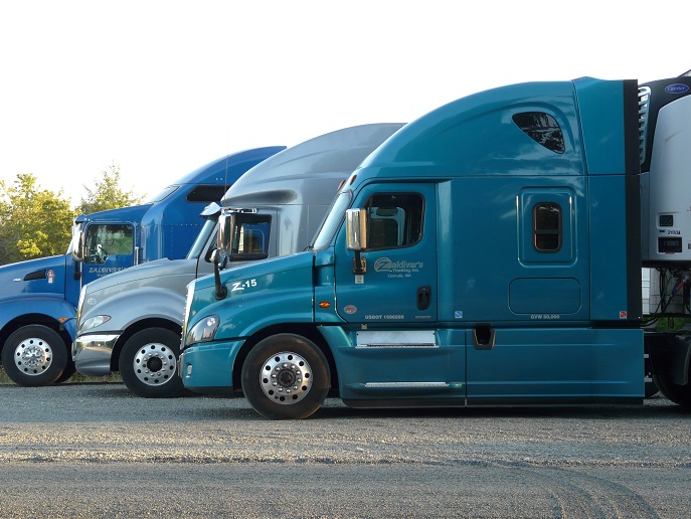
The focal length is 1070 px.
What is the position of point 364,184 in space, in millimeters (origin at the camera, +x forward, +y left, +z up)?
(11376, -204, 799)

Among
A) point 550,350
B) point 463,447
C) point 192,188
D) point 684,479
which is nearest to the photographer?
point 684,479

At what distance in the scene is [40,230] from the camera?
6665cm

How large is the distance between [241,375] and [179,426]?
95 centimetres

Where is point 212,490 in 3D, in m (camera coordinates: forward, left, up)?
(7.02, 0.87, -1.51)

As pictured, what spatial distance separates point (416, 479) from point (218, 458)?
1.74 meters

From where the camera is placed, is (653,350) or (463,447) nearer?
(463,447)

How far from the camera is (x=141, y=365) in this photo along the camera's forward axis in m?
14.9

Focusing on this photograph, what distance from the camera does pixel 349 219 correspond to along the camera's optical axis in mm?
11098

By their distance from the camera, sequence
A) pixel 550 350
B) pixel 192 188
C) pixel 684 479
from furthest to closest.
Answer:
pixel 192 188
pixel 550 350
pixel 684 479

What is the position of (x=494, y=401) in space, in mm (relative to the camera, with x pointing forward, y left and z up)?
(11369, -1578, -1508)

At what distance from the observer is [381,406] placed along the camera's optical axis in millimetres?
11391

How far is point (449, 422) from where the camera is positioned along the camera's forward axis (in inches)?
438

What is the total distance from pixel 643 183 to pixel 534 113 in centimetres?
153

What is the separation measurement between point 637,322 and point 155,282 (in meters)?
6.96

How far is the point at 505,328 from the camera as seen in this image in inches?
447

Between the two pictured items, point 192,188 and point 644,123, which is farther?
point 192,188

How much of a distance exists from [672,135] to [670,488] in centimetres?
544

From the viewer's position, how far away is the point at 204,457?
8392 millimetres

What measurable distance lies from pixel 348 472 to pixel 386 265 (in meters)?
3.93

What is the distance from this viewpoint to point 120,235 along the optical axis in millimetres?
17600

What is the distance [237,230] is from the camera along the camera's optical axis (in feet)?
45.0

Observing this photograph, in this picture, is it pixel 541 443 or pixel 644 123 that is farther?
pixel 644 123
